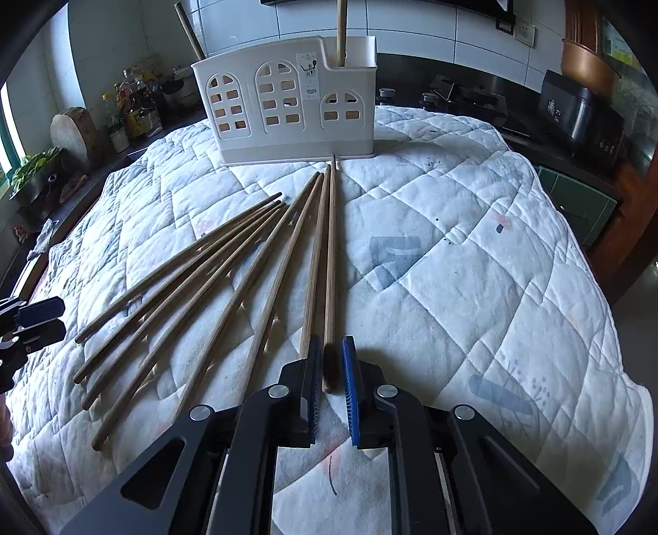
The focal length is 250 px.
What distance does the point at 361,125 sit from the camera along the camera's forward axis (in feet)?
0.750

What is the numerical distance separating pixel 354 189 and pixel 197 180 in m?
0.192

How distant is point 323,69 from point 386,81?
2.528 ft

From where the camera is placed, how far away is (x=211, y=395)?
120 millimetres

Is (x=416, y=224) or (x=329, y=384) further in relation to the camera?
(x=416, y=224)

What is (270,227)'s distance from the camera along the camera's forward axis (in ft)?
0.641

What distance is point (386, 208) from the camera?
202 mm

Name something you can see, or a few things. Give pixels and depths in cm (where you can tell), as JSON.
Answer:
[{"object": "stove", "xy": [465, 99], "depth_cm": 49.9}, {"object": "cutting board", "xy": [74, 132]}]

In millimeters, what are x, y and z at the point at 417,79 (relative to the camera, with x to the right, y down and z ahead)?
(331, -739, 670)

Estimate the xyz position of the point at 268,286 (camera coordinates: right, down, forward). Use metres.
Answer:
(-0.038, 0.004, 0.162)

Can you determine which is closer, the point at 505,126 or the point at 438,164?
the point at 438,164

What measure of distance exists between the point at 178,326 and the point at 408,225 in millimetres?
182

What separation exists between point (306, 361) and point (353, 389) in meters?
0.024

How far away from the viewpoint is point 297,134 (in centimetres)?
23.8

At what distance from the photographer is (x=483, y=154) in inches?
10.54

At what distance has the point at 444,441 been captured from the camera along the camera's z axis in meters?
0.062

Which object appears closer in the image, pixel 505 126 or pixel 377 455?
pixel 377 455

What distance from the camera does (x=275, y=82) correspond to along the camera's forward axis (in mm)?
189
